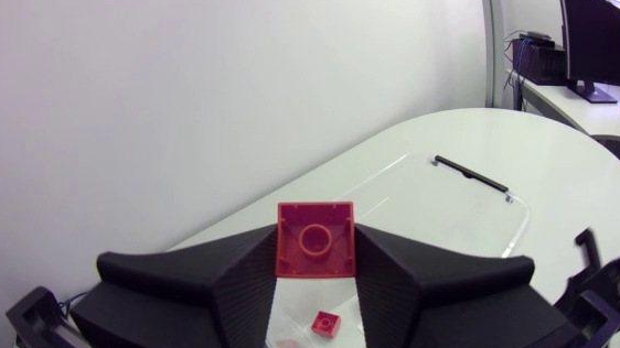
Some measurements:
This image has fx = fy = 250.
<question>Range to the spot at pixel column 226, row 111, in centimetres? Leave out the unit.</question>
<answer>49.5</answer>
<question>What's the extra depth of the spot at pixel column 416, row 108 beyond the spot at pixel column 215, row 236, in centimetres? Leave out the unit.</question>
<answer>28.8</answer>
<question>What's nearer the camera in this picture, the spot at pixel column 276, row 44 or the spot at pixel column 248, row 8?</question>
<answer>spot at pixel column 248, row 8</answer>
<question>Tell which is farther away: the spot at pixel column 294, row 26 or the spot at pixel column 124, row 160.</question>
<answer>spot at pixel column 294, row 26</answer>
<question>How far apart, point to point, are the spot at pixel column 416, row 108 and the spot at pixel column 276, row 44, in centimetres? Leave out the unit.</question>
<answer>56.9</answer>
